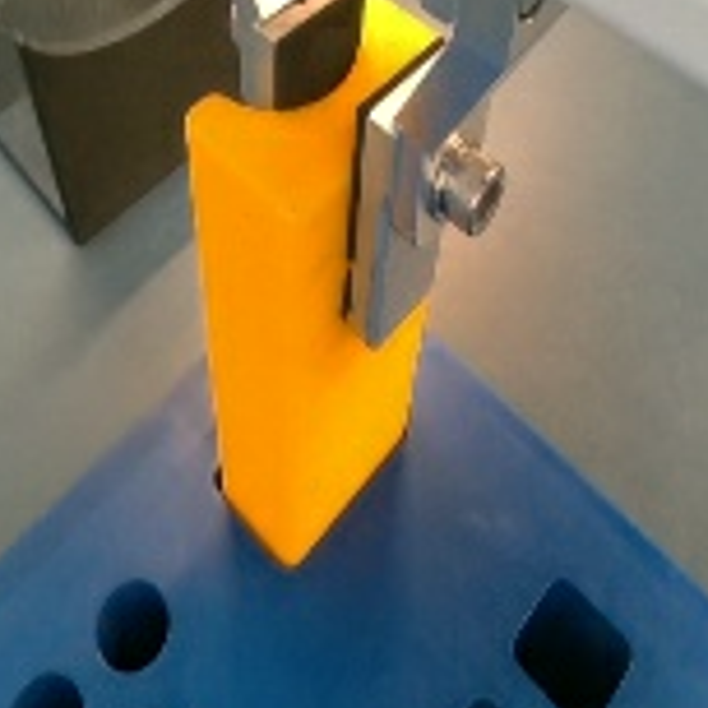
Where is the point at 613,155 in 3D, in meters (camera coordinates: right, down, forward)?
(0.117, -0.067, 0.341)

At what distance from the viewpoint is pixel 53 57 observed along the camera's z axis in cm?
25.5

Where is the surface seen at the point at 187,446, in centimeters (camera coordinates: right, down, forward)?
(-4.7, 2.0, 20.3)

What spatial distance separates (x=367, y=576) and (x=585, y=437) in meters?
0.117

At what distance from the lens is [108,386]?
27.1cm

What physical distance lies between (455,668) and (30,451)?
0.167 meters

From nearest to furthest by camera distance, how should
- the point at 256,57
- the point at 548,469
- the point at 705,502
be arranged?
the point at 256,57
the point at 548,469
the point at 705,502

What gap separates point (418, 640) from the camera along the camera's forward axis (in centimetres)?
17.9

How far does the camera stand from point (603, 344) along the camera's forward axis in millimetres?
290

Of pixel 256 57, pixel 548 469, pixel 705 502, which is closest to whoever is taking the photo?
pixel 256 57

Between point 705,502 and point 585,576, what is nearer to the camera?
point 585,576

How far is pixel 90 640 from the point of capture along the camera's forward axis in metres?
0.174

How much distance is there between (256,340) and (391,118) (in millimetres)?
45

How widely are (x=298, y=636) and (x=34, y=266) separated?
18.9 cm

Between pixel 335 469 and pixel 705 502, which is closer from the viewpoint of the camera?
pixel 335 469

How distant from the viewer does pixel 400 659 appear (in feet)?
0.579

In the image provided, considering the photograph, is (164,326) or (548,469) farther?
(164,326)

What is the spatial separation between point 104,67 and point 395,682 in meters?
0.203

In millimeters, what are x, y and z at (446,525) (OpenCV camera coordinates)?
(24, 34, 194)

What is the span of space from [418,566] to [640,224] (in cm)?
18.8

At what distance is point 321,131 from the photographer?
5.17 inches

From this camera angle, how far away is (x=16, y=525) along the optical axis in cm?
24.1

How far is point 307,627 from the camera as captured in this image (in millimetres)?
179
